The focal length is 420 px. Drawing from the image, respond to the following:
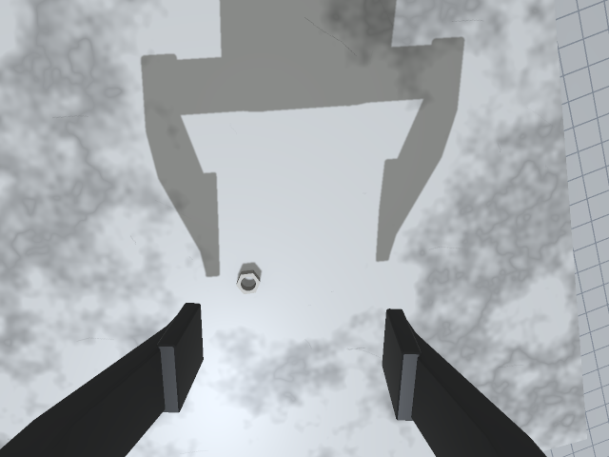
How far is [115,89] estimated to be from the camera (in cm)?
17.3

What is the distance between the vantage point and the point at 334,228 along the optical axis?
0.195 m

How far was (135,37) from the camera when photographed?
0.169m

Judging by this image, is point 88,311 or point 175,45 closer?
point 175,45

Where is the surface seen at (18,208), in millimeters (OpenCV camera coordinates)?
(-123, -8, 180)

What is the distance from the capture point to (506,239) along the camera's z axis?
0.673 feet

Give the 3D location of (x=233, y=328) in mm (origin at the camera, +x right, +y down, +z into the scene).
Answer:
(-34, 49, 203)

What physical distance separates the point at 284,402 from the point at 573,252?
165 mm

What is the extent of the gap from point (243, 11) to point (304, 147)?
0.195ft

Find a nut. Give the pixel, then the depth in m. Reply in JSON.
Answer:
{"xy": [248, 288], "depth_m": 0.196}

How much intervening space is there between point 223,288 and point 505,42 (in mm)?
168

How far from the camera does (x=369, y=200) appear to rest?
0.194m

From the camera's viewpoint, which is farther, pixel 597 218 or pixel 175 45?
pixel 597 218

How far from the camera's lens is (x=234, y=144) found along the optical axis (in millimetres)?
182

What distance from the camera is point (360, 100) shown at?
18.3cm

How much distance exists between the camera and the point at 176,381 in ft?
0.446

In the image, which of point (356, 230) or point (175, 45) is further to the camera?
point (356, 230)

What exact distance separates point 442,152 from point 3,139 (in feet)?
0.618
